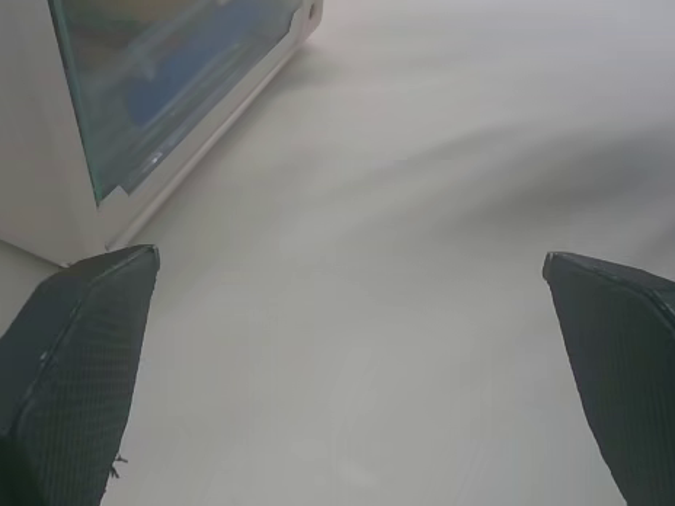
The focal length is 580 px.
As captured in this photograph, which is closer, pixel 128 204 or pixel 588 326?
pixel 588 326

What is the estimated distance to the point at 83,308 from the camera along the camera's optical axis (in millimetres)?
69

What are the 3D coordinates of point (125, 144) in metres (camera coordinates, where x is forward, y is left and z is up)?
(0.253, 0.096, 0.049)

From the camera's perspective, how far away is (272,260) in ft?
1.027

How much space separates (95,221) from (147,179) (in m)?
0.040

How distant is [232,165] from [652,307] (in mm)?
313

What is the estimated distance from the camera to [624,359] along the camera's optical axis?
80 millimetres

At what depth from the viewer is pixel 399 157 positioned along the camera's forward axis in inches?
14.87

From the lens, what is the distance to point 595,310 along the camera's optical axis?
0.088 meters

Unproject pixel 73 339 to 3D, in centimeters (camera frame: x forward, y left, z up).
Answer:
(6.6, 3.1, -1.0)

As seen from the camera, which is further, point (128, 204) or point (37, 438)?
point (128, 204)

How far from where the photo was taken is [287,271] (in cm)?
31.0

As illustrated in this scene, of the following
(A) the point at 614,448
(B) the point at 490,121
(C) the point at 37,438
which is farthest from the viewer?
(B) the point at 490,121

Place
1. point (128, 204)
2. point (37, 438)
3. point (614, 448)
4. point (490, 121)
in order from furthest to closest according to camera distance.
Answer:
point (490, 121) > point (128, 204) > point (614, 448) > point (37, 438)

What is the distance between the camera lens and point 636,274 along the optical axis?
85mm

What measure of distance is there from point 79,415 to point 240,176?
29.5cm

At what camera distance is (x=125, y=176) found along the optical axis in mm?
262

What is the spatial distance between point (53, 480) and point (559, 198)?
1.162 feet

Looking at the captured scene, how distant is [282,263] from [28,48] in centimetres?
16.8

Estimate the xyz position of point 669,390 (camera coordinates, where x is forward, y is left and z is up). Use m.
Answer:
(0.071, -0.040, -0.017)

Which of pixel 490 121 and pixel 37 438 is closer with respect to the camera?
pixel 37 438

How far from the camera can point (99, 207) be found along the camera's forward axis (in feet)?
0.825

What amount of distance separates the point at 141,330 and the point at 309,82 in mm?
361
